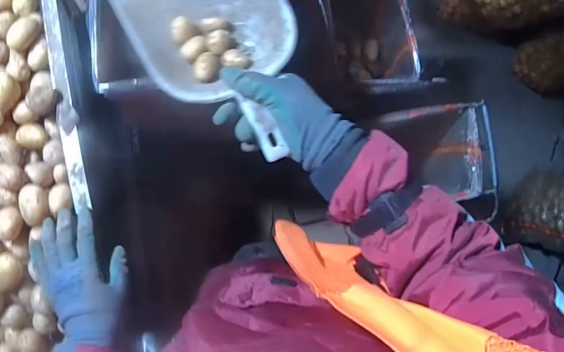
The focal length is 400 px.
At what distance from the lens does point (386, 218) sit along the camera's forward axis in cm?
39.0

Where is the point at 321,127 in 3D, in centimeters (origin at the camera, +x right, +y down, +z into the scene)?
(4.1, -4.8, 40.0)

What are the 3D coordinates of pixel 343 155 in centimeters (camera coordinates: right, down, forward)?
(6.2, -2.0, 40.1)

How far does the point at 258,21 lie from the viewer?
0.477m

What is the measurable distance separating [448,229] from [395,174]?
75mm

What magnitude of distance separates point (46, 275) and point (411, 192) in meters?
0.430

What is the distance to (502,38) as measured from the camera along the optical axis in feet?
4.746

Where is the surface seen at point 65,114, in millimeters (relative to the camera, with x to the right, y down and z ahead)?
(-290, -87, 483)

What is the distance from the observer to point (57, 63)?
488mm

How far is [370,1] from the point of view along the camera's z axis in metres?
0.966

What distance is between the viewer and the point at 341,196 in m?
0.398

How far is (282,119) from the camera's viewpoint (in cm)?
41.1

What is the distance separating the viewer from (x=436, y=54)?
1418mm

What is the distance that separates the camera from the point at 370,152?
379mm
